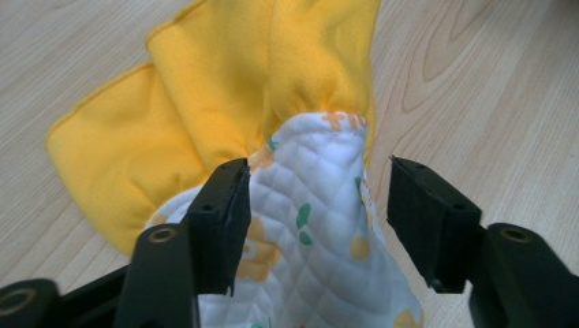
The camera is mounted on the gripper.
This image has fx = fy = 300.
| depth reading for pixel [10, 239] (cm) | 15.5 |
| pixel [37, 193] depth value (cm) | 16.1 |
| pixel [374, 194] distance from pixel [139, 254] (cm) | 13.7 |
